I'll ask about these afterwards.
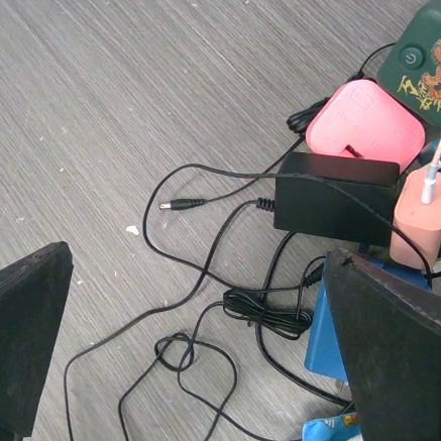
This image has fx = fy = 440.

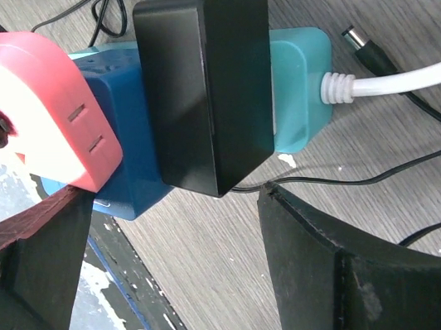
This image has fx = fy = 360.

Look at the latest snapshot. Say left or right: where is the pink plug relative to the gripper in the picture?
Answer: left
